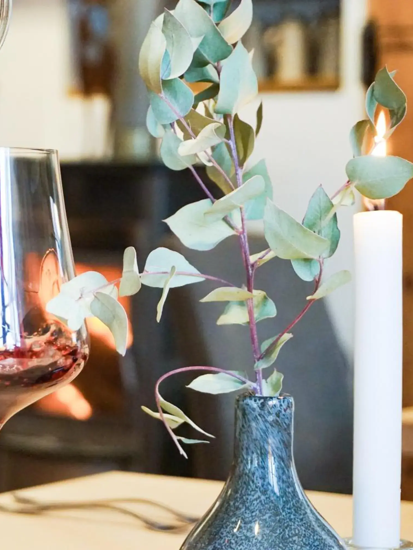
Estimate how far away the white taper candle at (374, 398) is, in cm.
95.2
